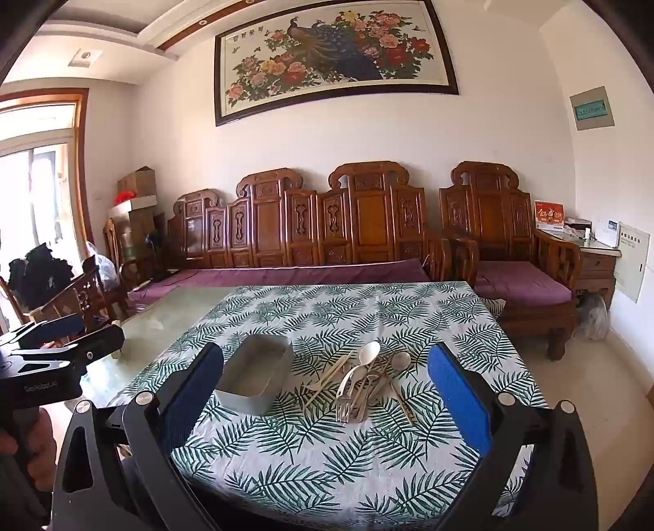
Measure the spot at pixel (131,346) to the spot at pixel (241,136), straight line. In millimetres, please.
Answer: distance from the spot at pixel (131,346) to the spot at pixel (241,136) is roughly 1607 mm
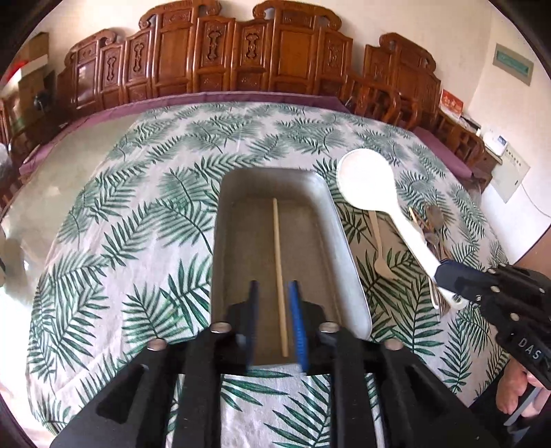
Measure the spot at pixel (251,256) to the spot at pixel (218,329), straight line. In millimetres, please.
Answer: distance from the spot at pixel (251,256) to the spot at pixel (218,329) is roughly 149 mm
